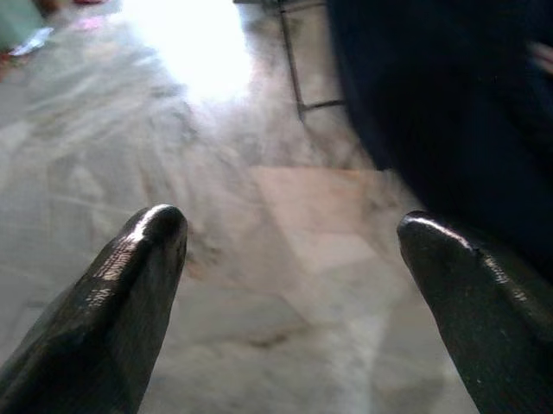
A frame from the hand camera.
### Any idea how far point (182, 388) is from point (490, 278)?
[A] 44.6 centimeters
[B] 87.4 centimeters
[B] 87.4 centimeters

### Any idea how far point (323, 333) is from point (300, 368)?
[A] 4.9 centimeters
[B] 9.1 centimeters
[B] 9.1 centimeters

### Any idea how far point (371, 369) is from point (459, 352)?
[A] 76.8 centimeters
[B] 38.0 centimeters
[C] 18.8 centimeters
[A] 76.8 centimeters

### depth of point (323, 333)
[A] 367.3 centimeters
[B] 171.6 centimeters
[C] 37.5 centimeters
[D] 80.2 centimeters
[D] 80.2 centimeters

